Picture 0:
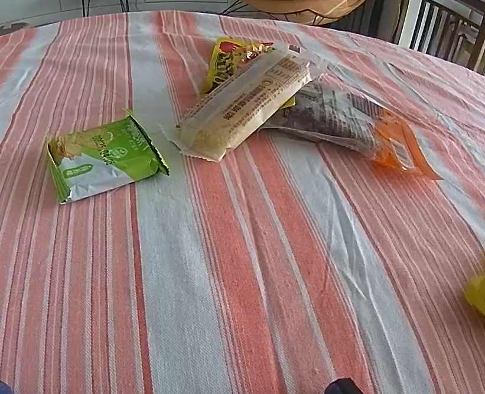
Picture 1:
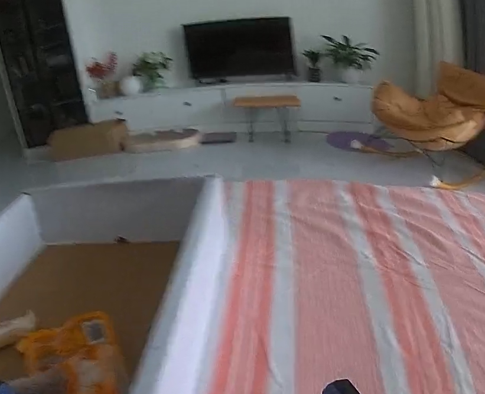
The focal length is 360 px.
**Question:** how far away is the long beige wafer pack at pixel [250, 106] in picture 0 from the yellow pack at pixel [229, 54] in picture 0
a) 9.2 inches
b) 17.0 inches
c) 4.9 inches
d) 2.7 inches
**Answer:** c)

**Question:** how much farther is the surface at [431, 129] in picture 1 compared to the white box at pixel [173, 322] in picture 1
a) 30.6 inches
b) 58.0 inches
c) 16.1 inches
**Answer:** b)

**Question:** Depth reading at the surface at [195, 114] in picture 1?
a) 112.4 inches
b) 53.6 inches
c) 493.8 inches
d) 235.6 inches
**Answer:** a)

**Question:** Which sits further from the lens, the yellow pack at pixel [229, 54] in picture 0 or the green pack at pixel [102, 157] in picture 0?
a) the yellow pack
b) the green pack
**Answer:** a)

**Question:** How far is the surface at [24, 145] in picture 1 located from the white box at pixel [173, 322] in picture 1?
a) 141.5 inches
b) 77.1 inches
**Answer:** a)

